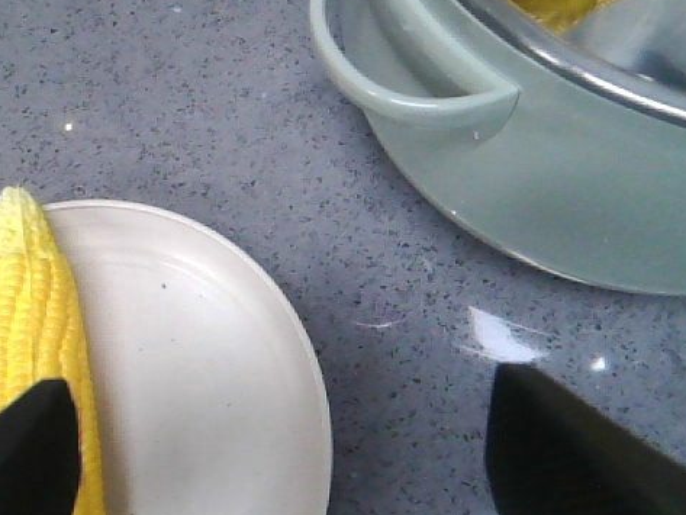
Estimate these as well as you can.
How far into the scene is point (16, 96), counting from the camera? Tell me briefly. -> About 13 in from the camera.
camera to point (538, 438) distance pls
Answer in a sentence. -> It's roughly 4 in from the lens.
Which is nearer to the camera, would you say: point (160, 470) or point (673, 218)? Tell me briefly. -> Looks like point (673, 218).
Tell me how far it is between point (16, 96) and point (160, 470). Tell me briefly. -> Best guess: 8 in.
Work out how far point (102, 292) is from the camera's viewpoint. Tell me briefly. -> Roughly 12 in.
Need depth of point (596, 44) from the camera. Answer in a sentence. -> Its depth is about 13 in.
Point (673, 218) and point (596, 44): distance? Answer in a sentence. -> That's roughly 5 in.
